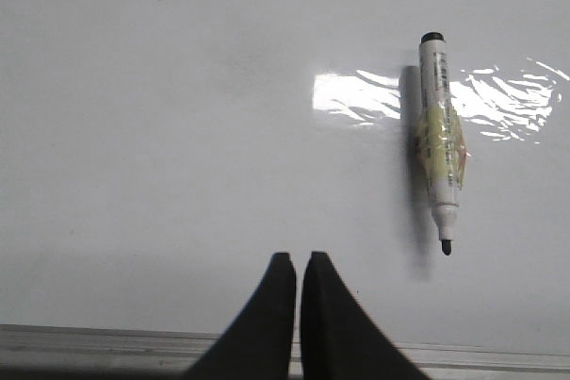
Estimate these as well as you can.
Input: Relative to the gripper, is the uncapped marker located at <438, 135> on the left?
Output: no
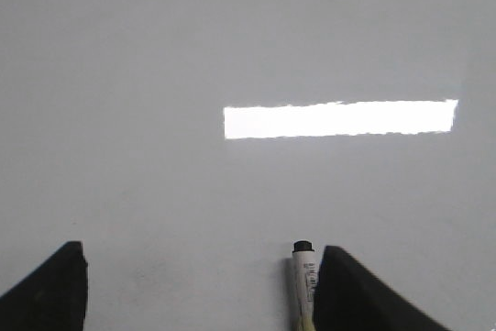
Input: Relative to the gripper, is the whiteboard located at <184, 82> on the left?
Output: yes
